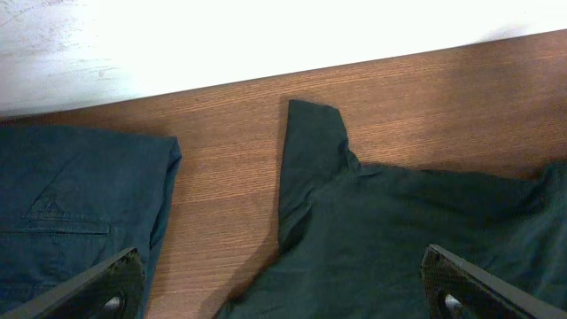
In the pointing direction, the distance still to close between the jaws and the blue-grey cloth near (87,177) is 20.4 centimeters.
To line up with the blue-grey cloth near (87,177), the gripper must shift left.
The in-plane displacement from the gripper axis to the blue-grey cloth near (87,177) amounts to 21.8 centimeters to the left and 8.4 centimeters down.
